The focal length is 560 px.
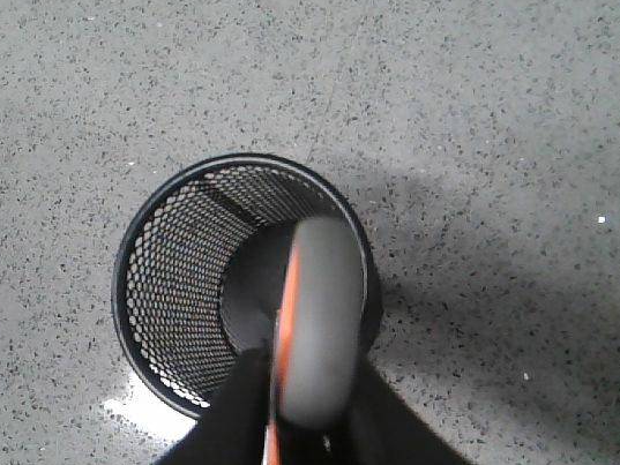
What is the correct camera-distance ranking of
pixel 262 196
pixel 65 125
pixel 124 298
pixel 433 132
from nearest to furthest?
pixel 124 298
pixel 262 196
pixel 433 132
pixel 65 125

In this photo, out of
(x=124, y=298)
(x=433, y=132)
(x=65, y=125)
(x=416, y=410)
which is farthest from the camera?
(x=65, y=125)

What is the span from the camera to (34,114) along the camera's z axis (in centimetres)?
32.6

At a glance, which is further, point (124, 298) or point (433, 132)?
point (433, 132)

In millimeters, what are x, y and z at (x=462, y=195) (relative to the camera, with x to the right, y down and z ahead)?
(72, -18, 271)

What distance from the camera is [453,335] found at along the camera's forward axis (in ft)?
0.85

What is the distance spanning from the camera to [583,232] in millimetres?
257

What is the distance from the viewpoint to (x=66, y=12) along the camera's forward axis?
1.104ft

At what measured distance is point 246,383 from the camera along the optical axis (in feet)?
0.31

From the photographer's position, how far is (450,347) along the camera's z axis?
0.845ft

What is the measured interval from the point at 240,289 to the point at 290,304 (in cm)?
19.7

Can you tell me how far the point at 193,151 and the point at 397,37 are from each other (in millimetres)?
122

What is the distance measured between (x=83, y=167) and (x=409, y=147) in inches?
6.98

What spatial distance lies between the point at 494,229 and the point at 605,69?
92 mm

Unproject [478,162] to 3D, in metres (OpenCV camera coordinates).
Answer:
(0.080, -0.034, 0.273)

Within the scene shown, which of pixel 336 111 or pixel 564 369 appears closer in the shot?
pixel 564 369

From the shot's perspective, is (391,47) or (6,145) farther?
(6,145)

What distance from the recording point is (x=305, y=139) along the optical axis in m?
0.29

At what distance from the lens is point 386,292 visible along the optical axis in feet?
0.88

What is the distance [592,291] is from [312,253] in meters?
0.21

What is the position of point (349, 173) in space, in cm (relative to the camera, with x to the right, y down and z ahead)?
(2.0, -3.0, 28.3)

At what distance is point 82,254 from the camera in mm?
302

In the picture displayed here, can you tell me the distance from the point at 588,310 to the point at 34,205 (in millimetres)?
285
